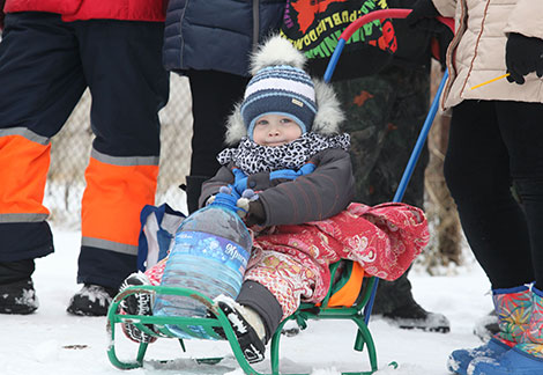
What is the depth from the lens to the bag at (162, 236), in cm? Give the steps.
Opposite edges: (170, 206), (137, 270)
Actual size across the line of sight ≈ 18.7 cm
Apparent size = sqrt((170 - 137)^2 + (270 - 206)^2) = 72 px
Focal length ≈ 2600 px
Distance = focal length * actual size / apparent size = 2600 * 18.7 / 72 = 675.3 cm
